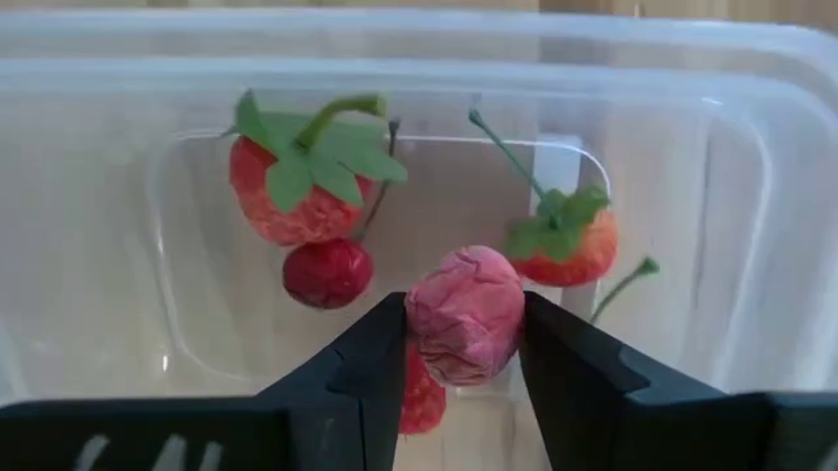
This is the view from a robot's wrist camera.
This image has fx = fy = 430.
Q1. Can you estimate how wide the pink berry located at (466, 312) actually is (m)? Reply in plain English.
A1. The true width of the pink berry located at (466, 312) is 0.028 m.

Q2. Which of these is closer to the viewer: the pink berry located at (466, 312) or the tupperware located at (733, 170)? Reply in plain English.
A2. From the camera's viewpoint, the closer of the pink berry located at (466, 312) and the tupperware located at (733, 170) is the pink berry.

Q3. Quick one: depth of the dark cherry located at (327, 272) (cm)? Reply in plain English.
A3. The dark cherry located at (327, 272) sits 10.9 cm from the camera.

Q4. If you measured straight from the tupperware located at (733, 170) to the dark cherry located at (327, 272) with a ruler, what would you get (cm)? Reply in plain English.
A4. distance from the tupperware located at (733, 170) to the dark cherry located at (327, 272) is roughly 11.9 cm

